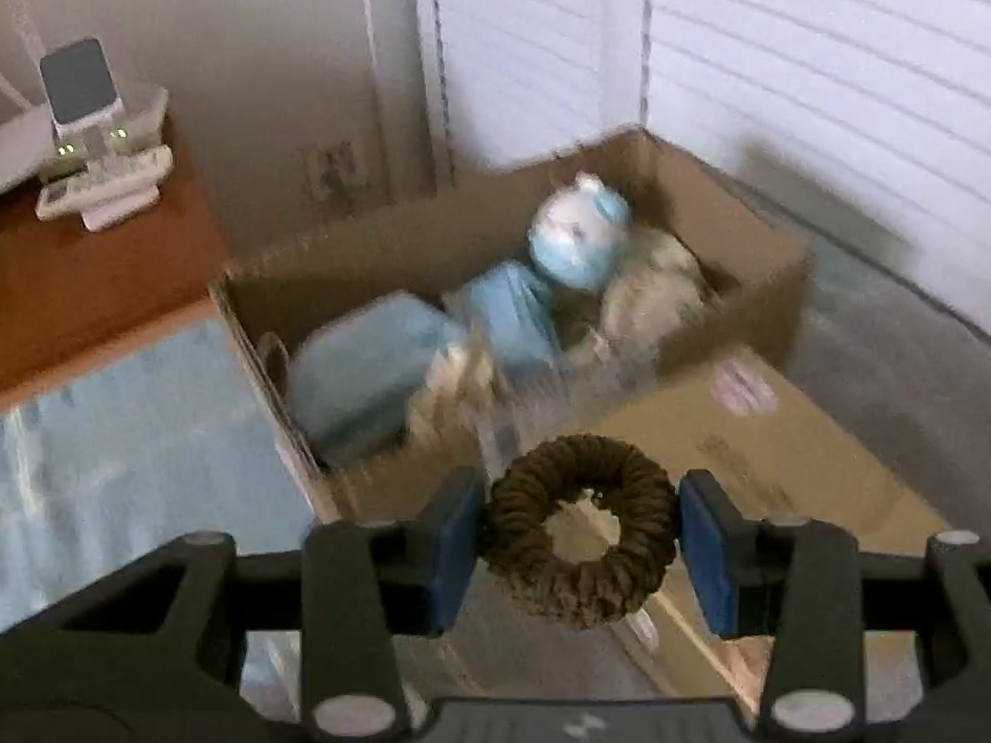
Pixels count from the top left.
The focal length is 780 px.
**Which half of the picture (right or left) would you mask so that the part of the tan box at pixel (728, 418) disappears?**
Right.

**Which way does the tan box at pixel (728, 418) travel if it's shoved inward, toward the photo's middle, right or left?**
Left.

